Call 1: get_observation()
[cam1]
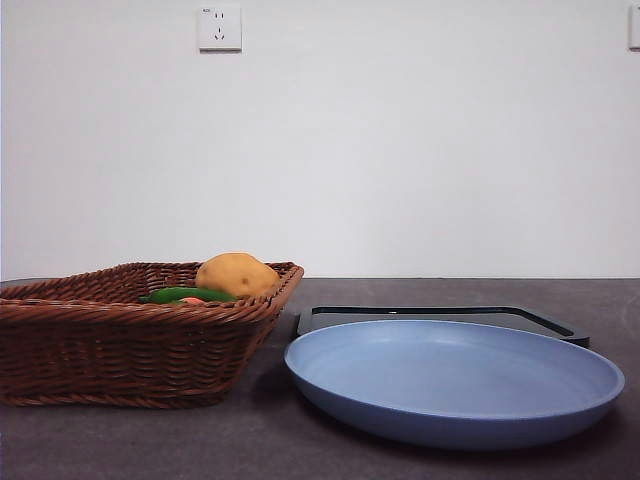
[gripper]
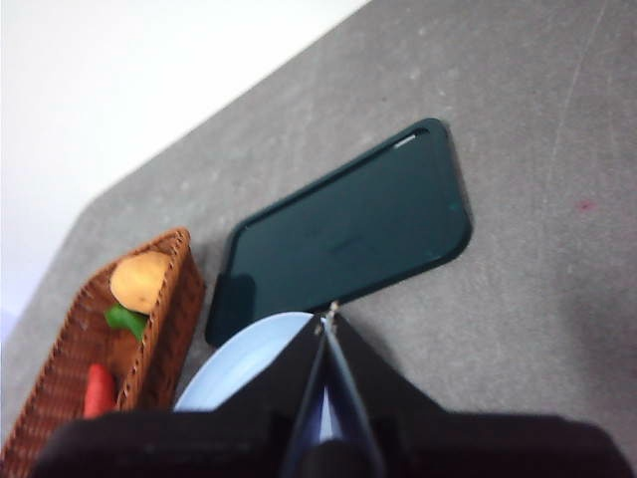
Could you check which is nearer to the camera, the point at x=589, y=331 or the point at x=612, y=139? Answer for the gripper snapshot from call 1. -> The point at x=589, y=331.
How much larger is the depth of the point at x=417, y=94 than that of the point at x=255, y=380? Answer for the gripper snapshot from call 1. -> 36.9 centimeters.
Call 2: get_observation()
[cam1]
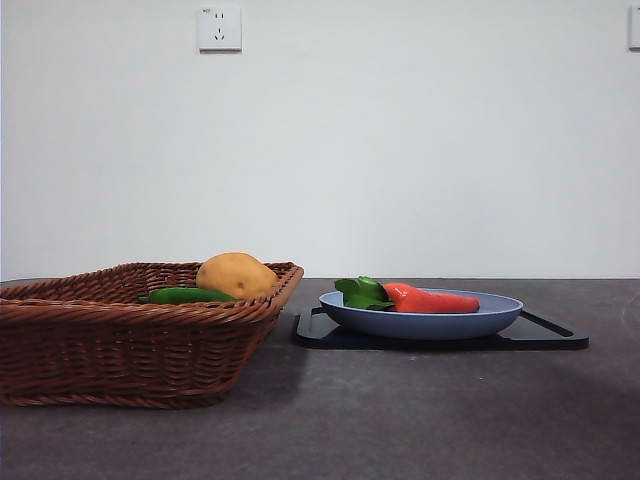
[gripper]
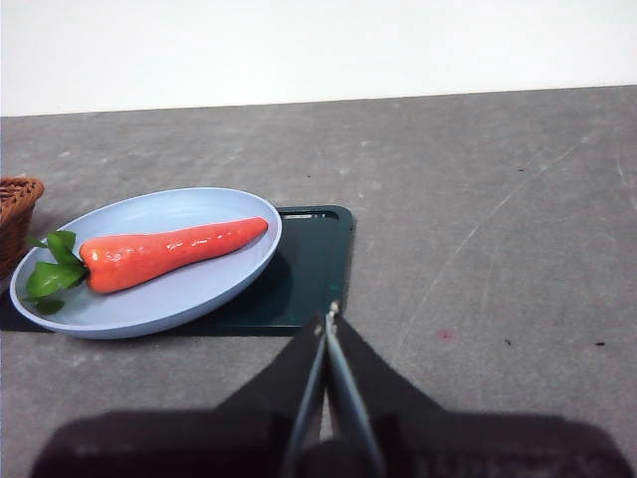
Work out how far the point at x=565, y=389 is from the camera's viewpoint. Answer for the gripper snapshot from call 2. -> 24.7 centimeters.
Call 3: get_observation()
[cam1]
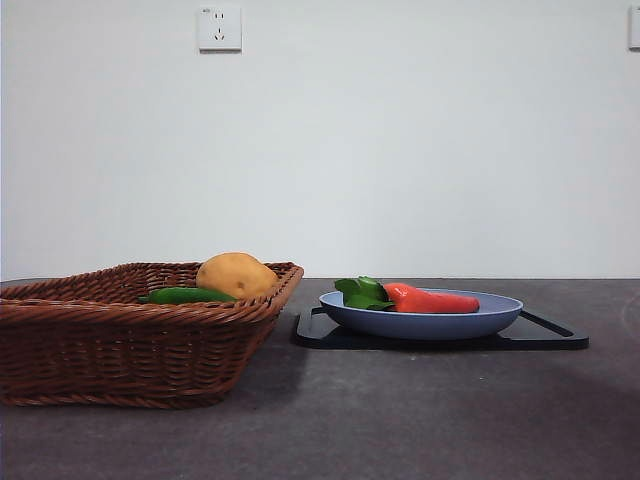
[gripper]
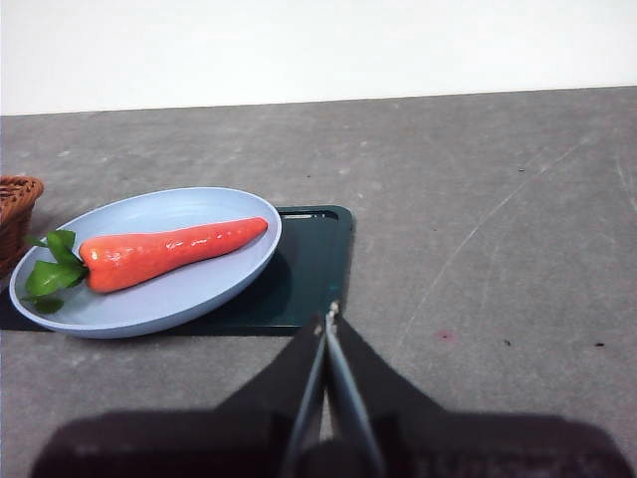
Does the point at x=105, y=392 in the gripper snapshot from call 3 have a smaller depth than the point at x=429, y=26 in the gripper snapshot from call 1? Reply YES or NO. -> YES.
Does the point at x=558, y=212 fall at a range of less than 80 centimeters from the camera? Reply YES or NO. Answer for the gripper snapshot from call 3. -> YES.
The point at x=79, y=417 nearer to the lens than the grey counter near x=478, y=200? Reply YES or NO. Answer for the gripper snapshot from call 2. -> YES.
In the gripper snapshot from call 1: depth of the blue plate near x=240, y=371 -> 36.2 centimeters.
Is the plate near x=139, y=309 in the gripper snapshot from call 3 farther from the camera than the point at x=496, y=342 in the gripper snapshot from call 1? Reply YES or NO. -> YES.
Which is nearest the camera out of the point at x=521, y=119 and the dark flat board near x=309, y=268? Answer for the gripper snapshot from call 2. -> The dark flat board near x=309, y=268.
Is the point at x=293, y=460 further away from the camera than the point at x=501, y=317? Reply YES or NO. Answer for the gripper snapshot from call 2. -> NO.
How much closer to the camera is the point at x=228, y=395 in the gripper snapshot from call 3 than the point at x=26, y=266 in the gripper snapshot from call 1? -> 87.5 centimeters.
